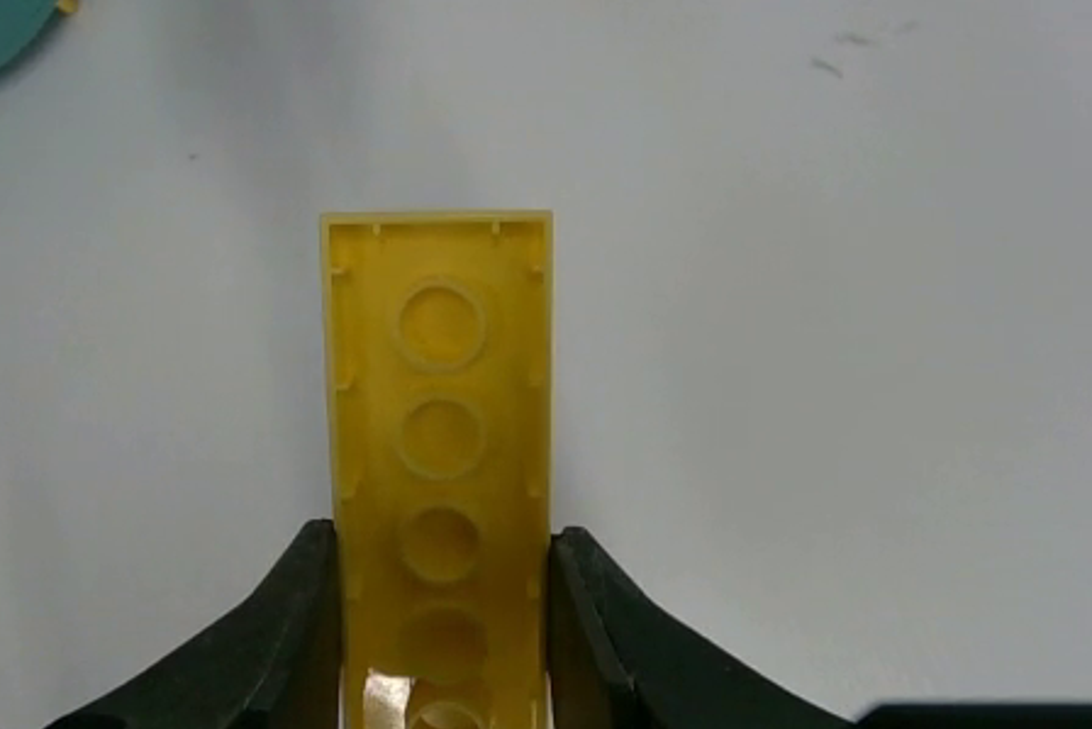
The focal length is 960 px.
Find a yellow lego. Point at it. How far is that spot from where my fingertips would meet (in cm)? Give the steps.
Where the fingertips would meet: at (448, 554), depth ≈ 14.9 cm
Yellow lego: at (435, 298), depth ≈ 13.1 cm
Forward = object depth - fingertip depth = 13.1 - 14.9 = -1.8 cm
Right of the fingertips ≈ -0.1 cm
Down from the fingertips ≈ -3.7 cm
Straight-line distance = sqrt(forward^2 + right^2 + down^2) = sqrt((-1.8)^2 + (-0.1)^2 + (-3.7)^2) = 4.1 cm
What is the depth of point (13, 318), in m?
0.391
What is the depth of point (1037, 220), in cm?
35.6
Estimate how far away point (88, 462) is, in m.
0.373
